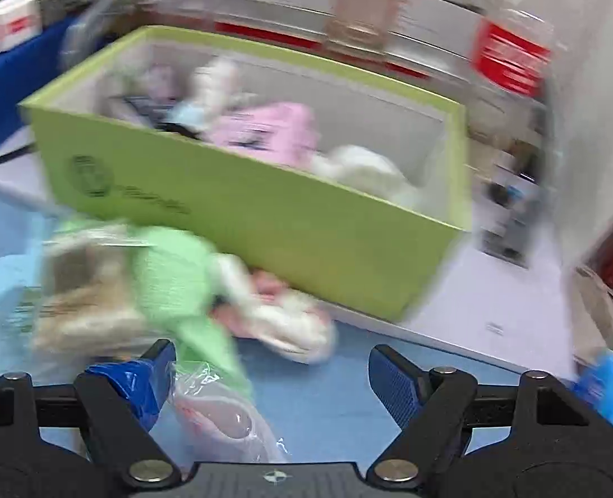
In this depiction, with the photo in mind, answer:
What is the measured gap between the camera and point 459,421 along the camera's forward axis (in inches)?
2.81

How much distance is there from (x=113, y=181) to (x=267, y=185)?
0.100m

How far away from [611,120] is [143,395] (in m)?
0.409

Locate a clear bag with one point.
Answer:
(217, 418)

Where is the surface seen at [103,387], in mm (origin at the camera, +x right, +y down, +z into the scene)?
(-44, 30, 79)

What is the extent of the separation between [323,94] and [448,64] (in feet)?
0.455

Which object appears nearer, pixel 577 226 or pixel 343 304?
pixel 343 304

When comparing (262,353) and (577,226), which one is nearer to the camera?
(262,353)

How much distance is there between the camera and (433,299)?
0.286 m

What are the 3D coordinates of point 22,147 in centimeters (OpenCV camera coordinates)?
(-26.5, -9.6, 31.6)

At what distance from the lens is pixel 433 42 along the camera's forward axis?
39.3 centimetres

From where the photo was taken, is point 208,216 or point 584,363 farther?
point 584,363

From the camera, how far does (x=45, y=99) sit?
0.740ft

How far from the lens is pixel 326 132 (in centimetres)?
33.6

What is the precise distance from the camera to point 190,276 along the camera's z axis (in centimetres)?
21.9

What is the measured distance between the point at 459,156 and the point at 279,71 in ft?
0.511

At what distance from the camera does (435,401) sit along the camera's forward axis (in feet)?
0.258

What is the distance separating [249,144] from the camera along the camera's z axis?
0.864 ft
